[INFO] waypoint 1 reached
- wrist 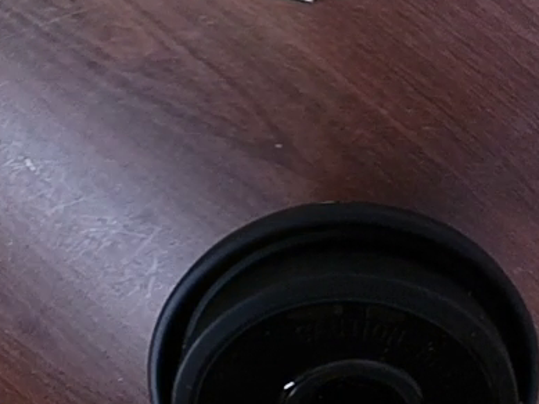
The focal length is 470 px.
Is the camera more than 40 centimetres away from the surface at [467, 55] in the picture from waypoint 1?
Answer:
No
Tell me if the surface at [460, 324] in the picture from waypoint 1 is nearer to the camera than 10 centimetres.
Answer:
Yes
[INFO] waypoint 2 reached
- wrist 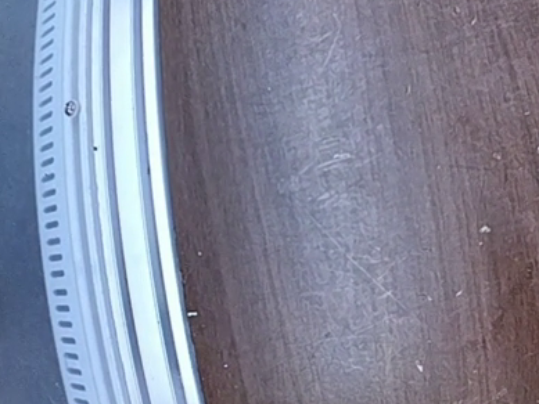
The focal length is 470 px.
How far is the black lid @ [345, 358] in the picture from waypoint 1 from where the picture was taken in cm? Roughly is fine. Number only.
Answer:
8
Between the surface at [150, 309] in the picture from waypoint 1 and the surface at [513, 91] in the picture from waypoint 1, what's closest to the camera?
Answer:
surface at [513, 91] in the picture from waypoint 1
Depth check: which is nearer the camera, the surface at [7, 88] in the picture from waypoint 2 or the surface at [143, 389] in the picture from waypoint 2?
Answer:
surface at [143, 389] in the picture from waypoint 2
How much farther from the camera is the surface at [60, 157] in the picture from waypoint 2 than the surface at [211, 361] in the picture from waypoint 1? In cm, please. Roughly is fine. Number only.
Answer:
21
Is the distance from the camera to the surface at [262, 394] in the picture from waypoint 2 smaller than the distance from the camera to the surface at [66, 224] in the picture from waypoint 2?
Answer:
Yes
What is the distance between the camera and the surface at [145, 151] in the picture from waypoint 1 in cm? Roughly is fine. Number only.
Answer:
25
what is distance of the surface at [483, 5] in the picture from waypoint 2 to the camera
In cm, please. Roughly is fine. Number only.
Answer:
17
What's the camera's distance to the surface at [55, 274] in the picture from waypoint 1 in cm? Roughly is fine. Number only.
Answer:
27
